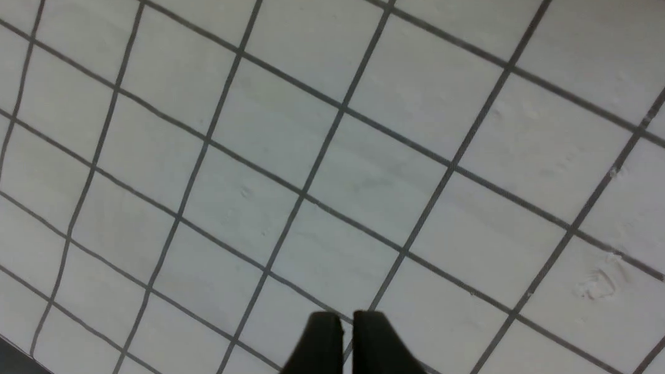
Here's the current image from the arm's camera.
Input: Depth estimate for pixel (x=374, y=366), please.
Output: About 90 millimetres.
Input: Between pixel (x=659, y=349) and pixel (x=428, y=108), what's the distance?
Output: About 123 millimetres.
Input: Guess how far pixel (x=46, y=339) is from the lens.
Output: About 300 millimetres.
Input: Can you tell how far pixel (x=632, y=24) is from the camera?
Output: About 191 millimetres.
